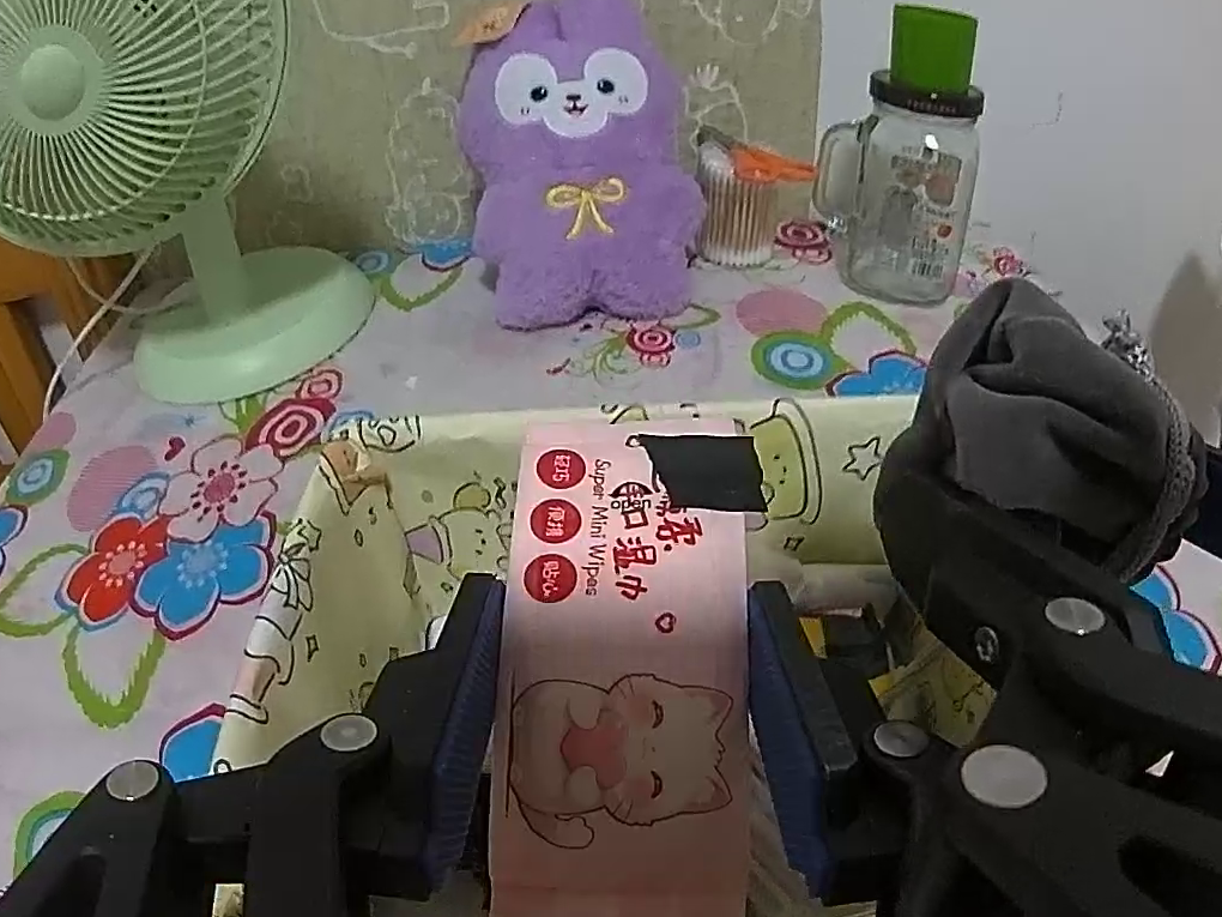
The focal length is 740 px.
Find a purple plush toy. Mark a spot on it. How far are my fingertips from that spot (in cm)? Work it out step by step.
Where the fingertips would meet: at (613, 597), depth ≈ 13.1 cm
Purple plush toy: at (570, 110), depth ≈ 39.9 cm
Forward = object depth − fingertip depth = 39.9 − 13.1 = 26.8 cm
Right of the fingertips ≈ -2.5 cm
Down from the fingertips ≈ -20.3 cm
Straight-line distance = √(forward² + right² + down²) = √(26.8² + (-2.5)² + (-20.3)²) = 33.7 cm
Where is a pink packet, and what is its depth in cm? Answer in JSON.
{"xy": [617, 819], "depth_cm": 9.8}
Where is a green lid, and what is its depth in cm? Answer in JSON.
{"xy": [930, 56], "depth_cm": 35.9}
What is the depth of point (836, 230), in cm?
46.4
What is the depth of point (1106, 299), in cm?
62.6
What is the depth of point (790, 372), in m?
0.390
